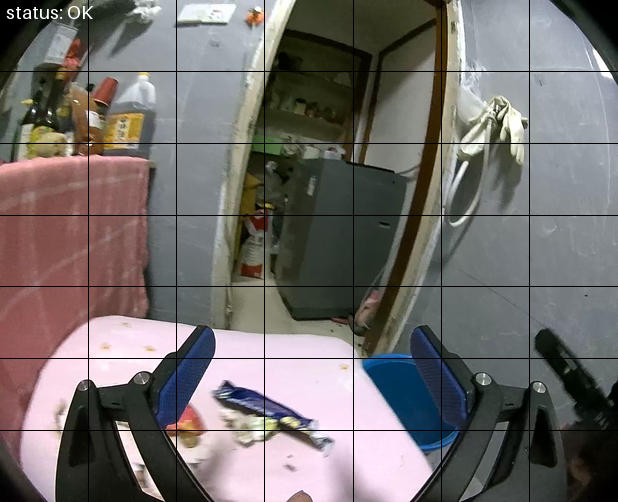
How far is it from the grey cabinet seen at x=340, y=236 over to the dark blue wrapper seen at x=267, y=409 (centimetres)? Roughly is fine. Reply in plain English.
roughly 99 cm

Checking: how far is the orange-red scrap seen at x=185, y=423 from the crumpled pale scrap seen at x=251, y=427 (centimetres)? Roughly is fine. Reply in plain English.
~6 cm

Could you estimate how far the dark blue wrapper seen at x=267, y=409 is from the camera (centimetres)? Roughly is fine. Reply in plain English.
It's roughly 20 cm from the lens.

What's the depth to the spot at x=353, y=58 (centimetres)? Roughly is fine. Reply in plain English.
Close to 154 cm.

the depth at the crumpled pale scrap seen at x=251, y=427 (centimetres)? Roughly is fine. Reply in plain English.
Depth: 18 cm.

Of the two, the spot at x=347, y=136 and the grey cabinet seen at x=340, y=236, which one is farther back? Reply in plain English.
It would be the spot at x=347, y=136.

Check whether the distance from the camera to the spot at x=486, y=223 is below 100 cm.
Yes.

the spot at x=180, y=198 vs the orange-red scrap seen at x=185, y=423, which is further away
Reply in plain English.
The spot at x=180, y=198 is further away.

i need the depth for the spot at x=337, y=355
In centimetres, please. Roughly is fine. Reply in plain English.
Close to 34 cm.

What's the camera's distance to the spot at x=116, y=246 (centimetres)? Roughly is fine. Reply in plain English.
36 cm.

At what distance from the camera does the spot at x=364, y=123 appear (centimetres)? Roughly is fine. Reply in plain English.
Depth: 169 cm.

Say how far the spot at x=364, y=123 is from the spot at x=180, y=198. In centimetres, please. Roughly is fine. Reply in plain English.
That's roughly 168 cm.

